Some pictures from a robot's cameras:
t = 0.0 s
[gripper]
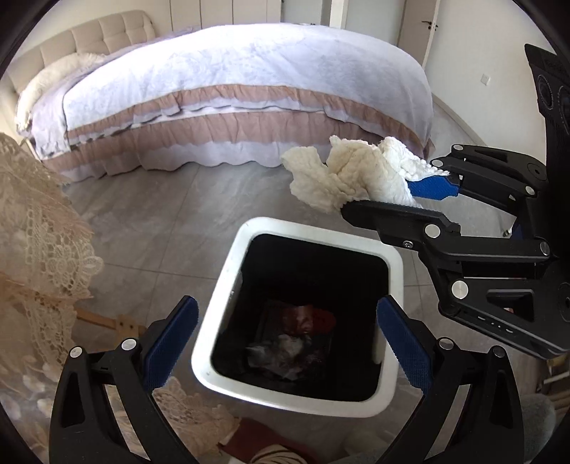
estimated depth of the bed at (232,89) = 48.3 cm
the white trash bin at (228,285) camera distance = 22.5 cm
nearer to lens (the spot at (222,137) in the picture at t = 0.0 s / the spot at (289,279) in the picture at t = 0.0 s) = the spot at (289,279) in the picture at t = 0.0 s
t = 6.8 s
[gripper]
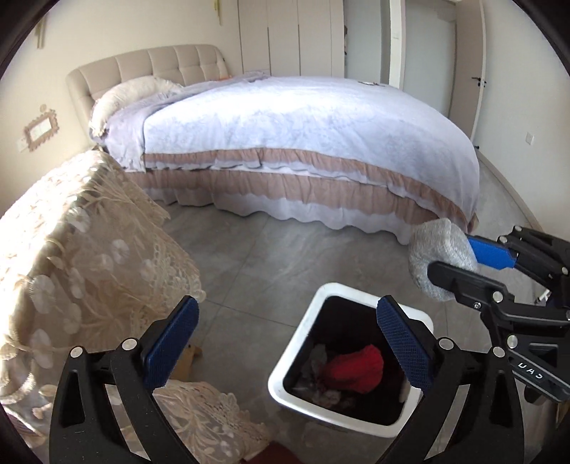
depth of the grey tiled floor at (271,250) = 79.4 cm
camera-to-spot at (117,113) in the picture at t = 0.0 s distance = 49.9 cm
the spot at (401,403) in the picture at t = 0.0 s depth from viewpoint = 35.3 cm
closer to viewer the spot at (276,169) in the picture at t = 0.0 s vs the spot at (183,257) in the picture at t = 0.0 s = the spot at (183,257) in the picture at t = 0.0 s
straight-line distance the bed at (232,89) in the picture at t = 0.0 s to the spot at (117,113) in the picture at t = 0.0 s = 44.1 cm
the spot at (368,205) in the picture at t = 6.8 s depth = 70.9 cm
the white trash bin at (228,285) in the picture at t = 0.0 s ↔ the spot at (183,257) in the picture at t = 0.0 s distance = 39.8 cm
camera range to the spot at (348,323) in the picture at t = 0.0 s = 38.2 cm
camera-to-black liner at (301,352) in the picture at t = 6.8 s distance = 28.8 cm
